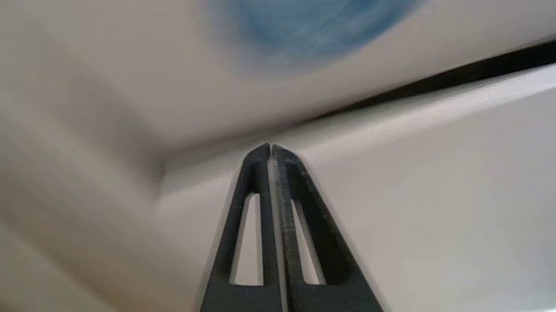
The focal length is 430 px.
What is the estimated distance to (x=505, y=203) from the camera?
34.5 cm

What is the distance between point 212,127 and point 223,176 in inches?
1.50

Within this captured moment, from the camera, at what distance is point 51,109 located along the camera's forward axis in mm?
209

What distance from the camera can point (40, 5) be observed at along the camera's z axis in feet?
0.534

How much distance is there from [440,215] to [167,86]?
0.241m

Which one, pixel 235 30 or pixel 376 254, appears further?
pixel 376 254

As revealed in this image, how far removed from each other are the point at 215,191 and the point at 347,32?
13.9 cm

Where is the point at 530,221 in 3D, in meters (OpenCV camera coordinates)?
(0.213, 0.056, 0.378)

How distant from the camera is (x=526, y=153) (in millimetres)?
291

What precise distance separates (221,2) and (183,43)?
2.8 centimetres

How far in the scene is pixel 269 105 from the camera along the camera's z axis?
24.4 centimetres

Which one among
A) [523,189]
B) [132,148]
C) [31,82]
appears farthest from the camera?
[523,189]

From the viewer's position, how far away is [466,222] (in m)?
0.362

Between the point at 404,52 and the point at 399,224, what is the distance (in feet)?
0.551

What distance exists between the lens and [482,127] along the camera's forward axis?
0.263 metres

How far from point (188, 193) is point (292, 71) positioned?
0.393 feet

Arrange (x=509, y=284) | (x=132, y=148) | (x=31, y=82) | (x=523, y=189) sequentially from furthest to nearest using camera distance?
(x=509, y=284) → (x=523, y=189) → (x=132, y=148) → (x=31, y=82)

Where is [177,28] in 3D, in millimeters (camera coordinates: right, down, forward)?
(-45, -57, 186)

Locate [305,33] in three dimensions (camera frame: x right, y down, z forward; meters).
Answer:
(0.012, -0.057, 0.201)

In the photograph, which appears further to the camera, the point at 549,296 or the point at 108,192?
the point at 549,296

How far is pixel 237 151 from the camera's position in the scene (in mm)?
279

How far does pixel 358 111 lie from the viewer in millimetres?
259
